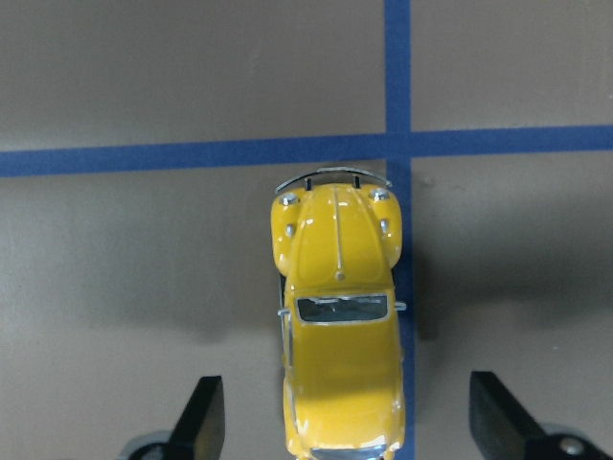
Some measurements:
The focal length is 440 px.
1. Now determine: pixel (383, 152) or pixel (379, 268), which is farther from the camera?
A) pixel (379, 268)
B) pixel (383, 152)
B) pixel (383, 152)
2. need distance pixel (559, 43) to pixel (285, 145)
A) 220mm
B) 116mm
C) 61mm
B) 116mm
3. what depth is pixel (285, 145) at
A) 54mm
B) 180mm
C) 98mm
D) 30mm
B) 180mm
4. what's the real distance pixel (533, 330) to pixel (65, 50)
A) 368mm
B) 224mm
C) 137mm
B) 224mm
5. Is pixel (500, 25) less than 90mm away from where the picture was taken?
A) No
B) Yes
A) No
6. Looking at this photo, what's the depth of pixel (533, 330)?
A) 108mm
B) 190mm
B) 190mm
